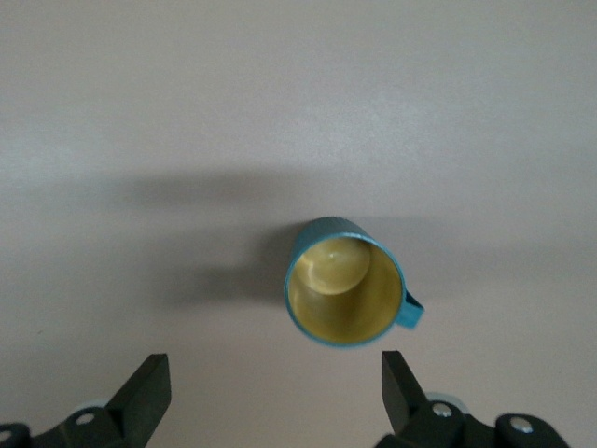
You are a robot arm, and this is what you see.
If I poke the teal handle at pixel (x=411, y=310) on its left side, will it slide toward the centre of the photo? no
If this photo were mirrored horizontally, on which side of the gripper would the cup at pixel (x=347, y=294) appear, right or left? left
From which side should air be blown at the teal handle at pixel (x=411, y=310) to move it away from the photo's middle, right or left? left
